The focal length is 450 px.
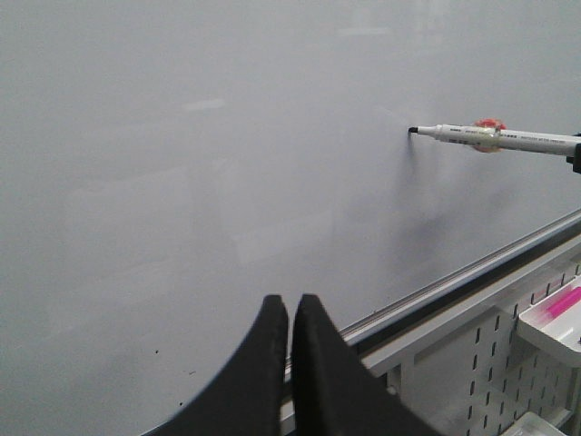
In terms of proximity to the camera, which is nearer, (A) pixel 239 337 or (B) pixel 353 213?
(A) pixel 239 337

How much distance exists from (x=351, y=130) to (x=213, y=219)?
0.129m

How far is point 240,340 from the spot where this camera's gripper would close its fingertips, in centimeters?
23.9

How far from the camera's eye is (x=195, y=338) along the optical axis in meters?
0.318

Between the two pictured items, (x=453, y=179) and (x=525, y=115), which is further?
(x=525, y=115)

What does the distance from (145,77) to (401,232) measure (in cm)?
26.4

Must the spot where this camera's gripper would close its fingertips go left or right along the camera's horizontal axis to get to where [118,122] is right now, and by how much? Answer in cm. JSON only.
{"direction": "left", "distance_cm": 9.6}

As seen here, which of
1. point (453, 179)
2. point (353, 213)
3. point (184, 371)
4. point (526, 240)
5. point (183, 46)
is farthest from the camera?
point (526, 240)

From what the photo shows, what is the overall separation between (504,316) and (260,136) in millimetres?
455

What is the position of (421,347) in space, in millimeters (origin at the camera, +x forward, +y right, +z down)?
(476, 138, 156)

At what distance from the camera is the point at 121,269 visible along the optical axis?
274 millimetres

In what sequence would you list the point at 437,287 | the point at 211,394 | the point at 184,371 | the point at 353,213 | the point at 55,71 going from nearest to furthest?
the point at 211,394 < the point at 55,71 < the point at 184,371 < the point at 353,213 < the point at 437,287

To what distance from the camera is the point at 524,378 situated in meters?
0.681

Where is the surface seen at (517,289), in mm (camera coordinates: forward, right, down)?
(574, 288, 114)

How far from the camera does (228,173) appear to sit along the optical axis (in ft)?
0.976

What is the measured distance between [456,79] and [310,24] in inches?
6.51

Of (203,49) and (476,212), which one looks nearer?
(203,49)

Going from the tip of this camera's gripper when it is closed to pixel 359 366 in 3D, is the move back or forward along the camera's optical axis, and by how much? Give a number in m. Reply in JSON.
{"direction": "back", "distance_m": 0.036}

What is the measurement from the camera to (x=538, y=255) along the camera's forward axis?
0.604 m

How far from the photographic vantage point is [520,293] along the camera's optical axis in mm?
598

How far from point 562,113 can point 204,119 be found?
0.440 m

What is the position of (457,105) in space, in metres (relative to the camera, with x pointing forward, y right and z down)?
(0.412, 0.153, -0.086)

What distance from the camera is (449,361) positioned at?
540mm

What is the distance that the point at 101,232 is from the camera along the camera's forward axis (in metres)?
0.262

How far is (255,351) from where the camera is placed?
0.273ft

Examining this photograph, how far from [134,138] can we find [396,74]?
212 mm

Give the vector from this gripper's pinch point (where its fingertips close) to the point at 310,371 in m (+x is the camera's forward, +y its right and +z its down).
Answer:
(-0.036, 0.004, -0.002)
